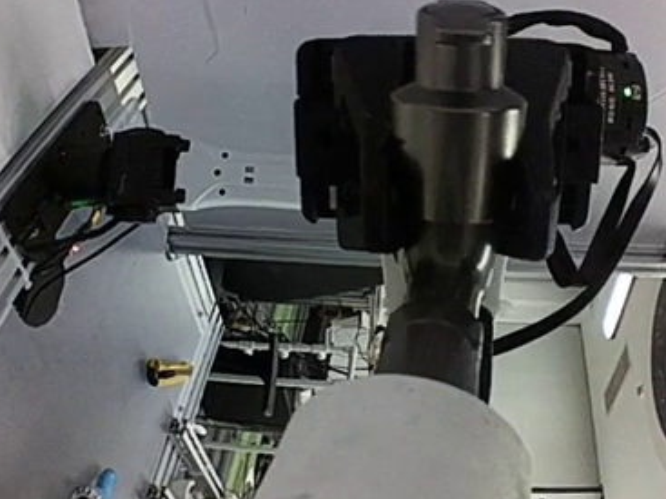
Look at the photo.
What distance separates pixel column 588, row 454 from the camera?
195.5 inches
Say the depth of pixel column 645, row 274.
31.0 inches
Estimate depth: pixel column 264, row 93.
28.3 inches
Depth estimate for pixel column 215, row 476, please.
41.2 inches
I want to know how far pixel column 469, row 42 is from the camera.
5.0 inches
